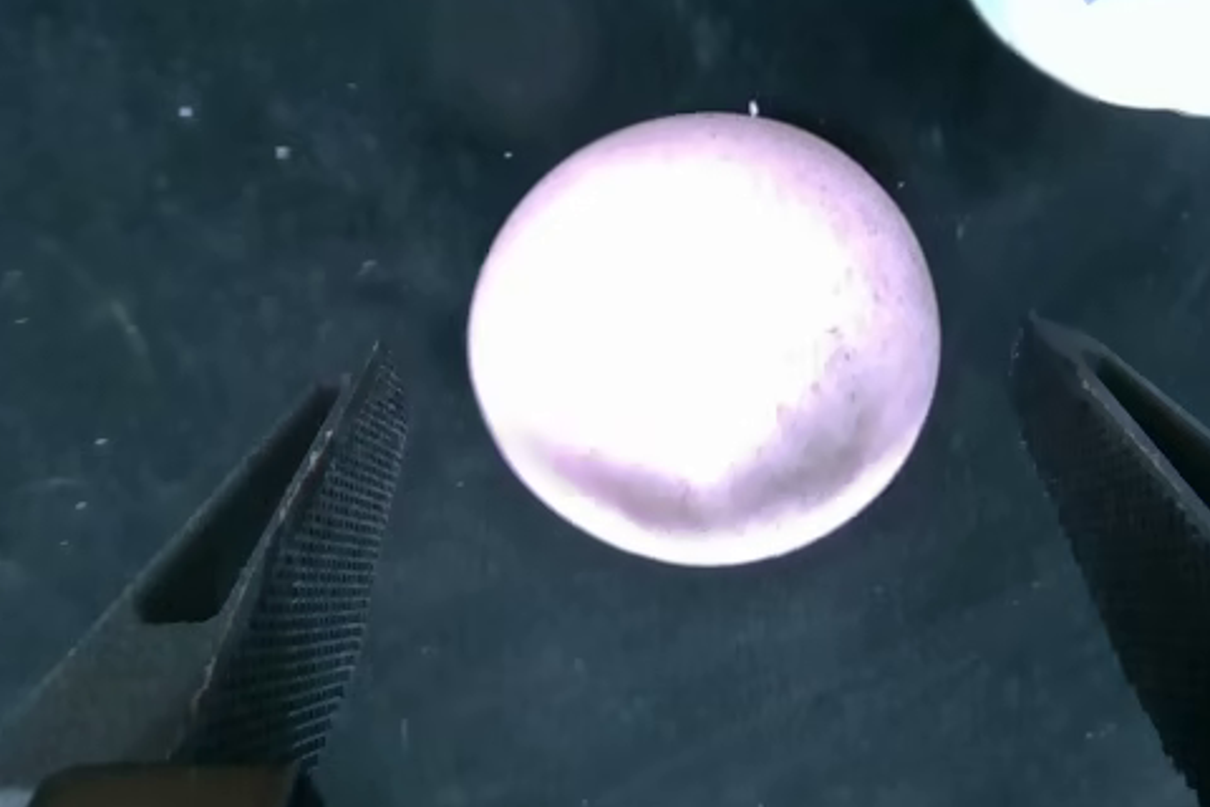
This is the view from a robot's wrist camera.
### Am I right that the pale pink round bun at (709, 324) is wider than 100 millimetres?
No.

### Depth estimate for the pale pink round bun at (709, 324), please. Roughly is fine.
10 centimetres.

